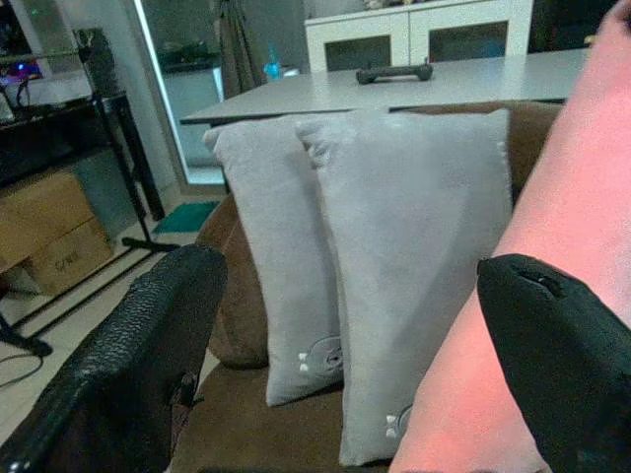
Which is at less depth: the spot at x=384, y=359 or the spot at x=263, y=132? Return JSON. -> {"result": "spot at x=384, y=359"}
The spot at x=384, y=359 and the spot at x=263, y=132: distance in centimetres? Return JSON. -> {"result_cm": 32.4}
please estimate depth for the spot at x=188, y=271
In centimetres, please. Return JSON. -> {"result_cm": 7.8}
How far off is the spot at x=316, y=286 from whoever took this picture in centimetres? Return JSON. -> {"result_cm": 54.2}
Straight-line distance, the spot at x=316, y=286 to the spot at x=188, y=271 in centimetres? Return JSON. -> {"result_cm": 46.8}
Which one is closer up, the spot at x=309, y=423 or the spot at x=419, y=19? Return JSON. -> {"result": "spot at x=309, y=423"}
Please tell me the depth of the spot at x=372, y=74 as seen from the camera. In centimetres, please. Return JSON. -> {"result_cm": 106.3}
